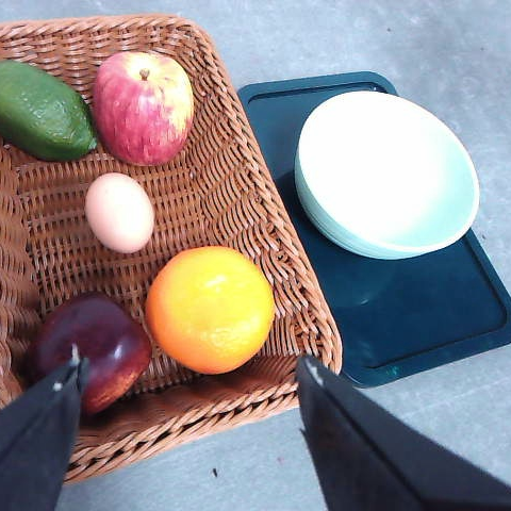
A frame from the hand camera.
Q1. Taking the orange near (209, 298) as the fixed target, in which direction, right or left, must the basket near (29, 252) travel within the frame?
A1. right

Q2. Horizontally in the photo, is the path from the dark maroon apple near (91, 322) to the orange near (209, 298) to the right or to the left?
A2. right

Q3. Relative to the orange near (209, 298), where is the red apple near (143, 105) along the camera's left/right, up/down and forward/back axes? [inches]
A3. left: 1.6 in / up: 4.8 in / forward: 1.6 in

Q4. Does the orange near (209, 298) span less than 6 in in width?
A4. yep

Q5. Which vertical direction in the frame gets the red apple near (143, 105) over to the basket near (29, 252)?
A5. down

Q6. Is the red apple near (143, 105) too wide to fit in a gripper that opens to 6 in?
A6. nope

